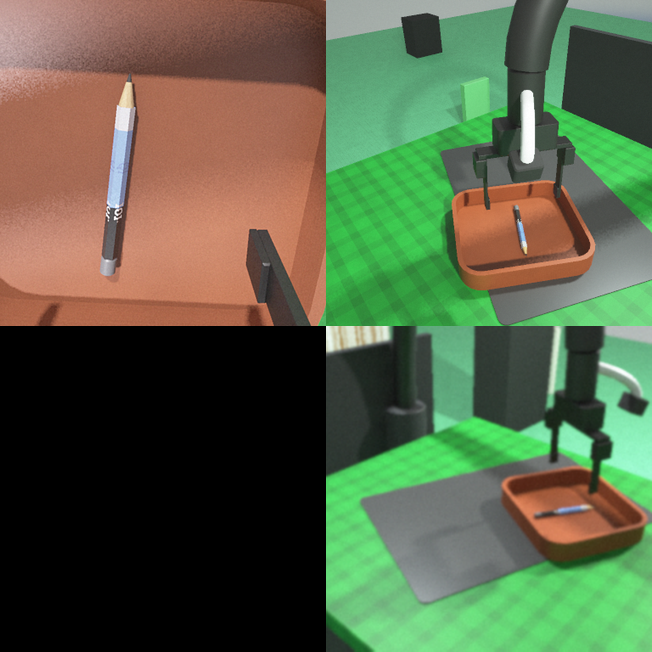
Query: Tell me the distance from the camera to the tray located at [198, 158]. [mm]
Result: 170
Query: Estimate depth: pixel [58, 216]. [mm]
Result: 180
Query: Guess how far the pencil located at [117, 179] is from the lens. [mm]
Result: 166
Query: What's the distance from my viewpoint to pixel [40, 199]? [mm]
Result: 177
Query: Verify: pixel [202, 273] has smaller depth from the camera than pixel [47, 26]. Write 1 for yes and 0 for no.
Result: 0
